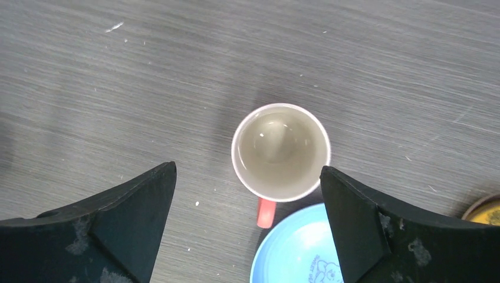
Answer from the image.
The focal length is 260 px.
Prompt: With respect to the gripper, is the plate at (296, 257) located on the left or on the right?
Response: Right

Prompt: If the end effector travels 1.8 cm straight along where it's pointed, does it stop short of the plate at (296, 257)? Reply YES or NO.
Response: NO

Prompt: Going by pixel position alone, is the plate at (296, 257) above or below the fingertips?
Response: Below

